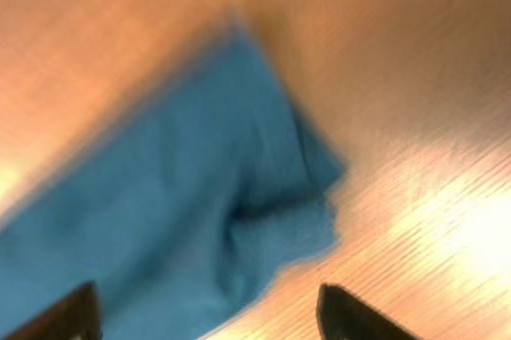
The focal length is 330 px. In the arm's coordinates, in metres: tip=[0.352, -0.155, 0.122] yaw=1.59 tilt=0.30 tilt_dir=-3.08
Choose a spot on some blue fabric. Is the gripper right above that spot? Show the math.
Blue fabric: at (186, 209)
Going straight down, the gripper lands at: (219, 207)
Error right in the image ≈ -0.022 m
Error up in the image ≈ -0.002 m
Image right, in the arm's axes = (cos(yaw), sin(yaw)) = (cos(1.59), sin(1.59)) = (-0.019, 1.000)
Image up, in the arm's axes = (-sin(yaw), cos(yaw)) = (-1.000, -0.019)
Move = error right · image right + error up · image up = -0.022 · (-0.019, 1.000) + (-0.002) · (-1.000, -0.019) = (0.002, -0.022) m
Target = tip + move = (0.352, -0.155) + (0.002, -0.022) = (0.354, -0.177) m
Length of the move = √(0.002² + (-0.022)²) = 0.022 m
Lined up (within 0.02 m)? 0.022 ≥ 0.02, so no
